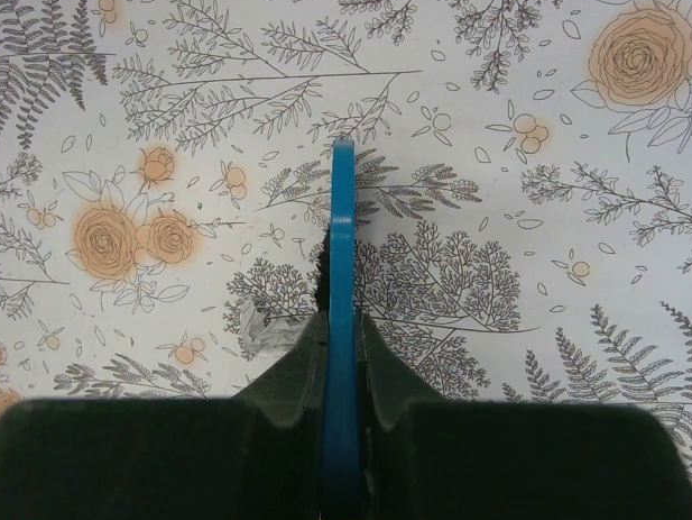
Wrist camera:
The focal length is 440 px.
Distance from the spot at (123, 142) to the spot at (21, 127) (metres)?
Approx. 0.06 metres

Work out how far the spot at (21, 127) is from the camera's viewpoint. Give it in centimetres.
Approx. 25 centimetres

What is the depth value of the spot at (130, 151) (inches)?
Approx. 9 inches

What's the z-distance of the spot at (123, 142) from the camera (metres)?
Approx. 0.24 metres

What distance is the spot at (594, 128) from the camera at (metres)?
Approx. 0.19 metres

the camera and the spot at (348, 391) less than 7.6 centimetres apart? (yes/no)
No

